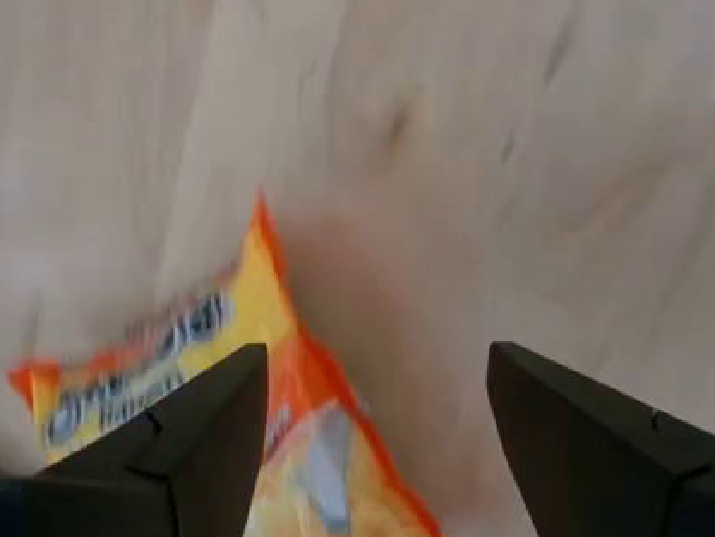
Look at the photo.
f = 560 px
deeper of the spot at pixel (x=638, y=527) and the spot at pixel (x=578, y=347): the spot at pixel (x=578, y=347)
the spot at pixel (x=36, y=167) z distance from camera: 221 millimetres
range to the spot at pixel (x=516, y=151): 150 millimetres
depth diff the spot at pixel (x=206, y=223) - the spot at pixel (x=477, y=294): 32 millimetres
the spot at pixel (x=108, y=45) distance from lens: 196 millimetres
the spot at pixel (x=108, y=45) → the spot at pixel (x=477, y=294) length: 157 millimetres
